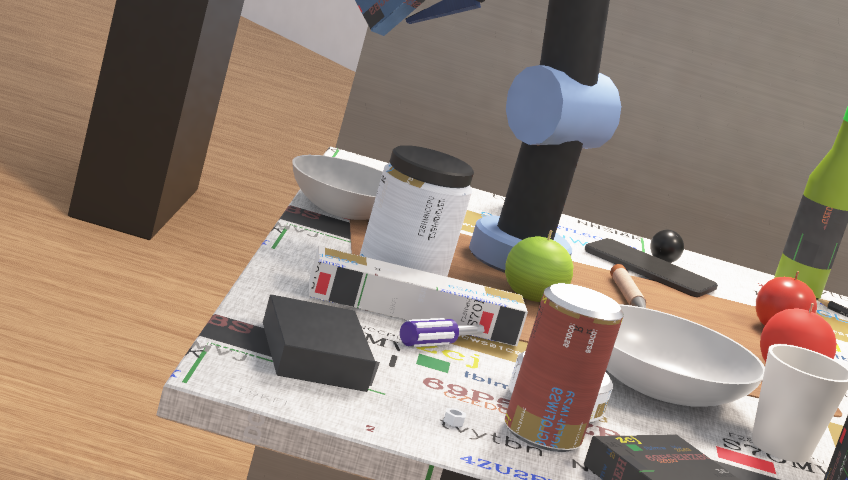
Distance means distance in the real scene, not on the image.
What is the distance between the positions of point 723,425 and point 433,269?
1.009ft

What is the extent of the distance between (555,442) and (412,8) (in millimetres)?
769

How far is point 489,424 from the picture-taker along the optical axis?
1409mm

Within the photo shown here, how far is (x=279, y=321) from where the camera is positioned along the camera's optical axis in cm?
142.2

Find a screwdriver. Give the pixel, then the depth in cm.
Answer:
(435,332), 153.6 cm

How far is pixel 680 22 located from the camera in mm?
2287

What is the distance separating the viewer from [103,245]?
345.0 cm

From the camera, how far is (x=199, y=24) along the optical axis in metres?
3.427

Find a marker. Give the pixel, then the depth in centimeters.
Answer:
(627,286), 184.8 centimeters

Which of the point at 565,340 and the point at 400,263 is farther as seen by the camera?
the point at 400,263

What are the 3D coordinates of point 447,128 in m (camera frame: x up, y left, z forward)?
(0.151, -0.032, 2.352)

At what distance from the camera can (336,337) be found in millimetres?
1423

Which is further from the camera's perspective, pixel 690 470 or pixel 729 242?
pixel 729 242

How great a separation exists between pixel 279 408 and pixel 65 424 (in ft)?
4.547

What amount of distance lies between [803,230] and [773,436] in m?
0.584

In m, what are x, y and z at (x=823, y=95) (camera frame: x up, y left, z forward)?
(0.190, -0.526, 2.295)

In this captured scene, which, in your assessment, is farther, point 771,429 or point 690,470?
point 771,429

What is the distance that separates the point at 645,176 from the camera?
2344 millimetres

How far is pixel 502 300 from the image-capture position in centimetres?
160.8
